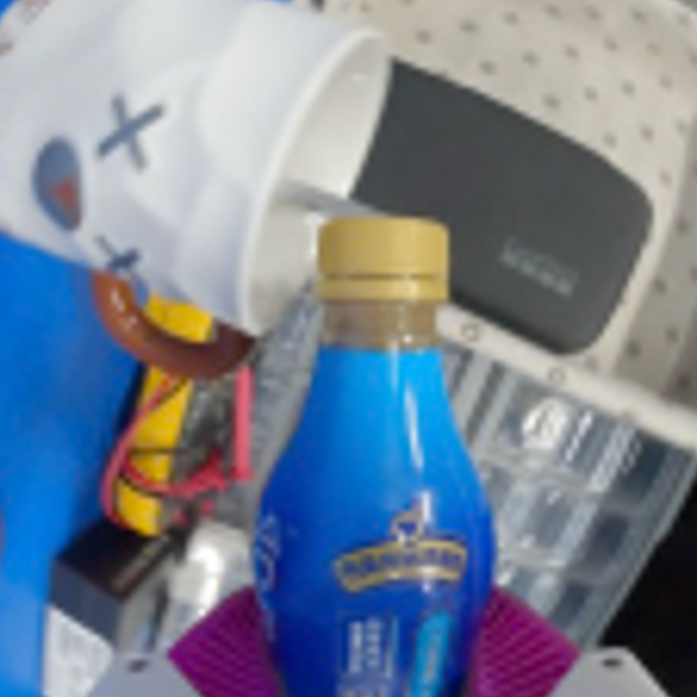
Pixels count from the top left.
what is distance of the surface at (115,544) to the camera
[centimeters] 29.3
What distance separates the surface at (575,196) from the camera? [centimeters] 25.5
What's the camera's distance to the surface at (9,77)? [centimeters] 9.4
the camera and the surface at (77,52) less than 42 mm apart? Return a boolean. false
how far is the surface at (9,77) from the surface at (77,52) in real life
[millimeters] 20
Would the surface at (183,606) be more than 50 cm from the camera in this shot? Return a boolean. false
